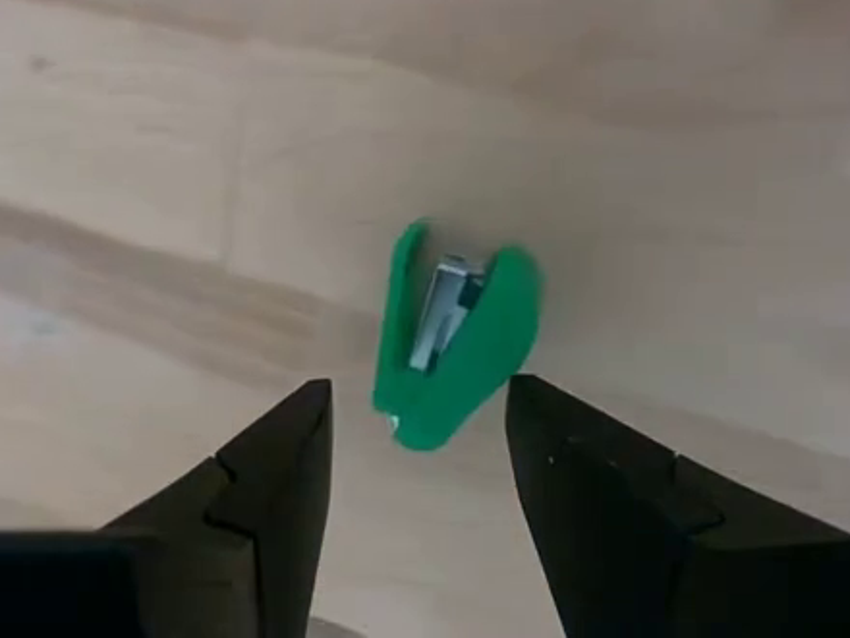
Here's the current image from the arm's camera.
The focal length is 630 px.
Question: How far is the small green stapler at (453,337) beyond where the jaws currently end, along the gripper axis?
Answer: 0.8 cm

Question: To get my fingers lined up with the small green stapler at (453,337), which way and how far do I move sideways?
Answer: 0.7 cm to the right

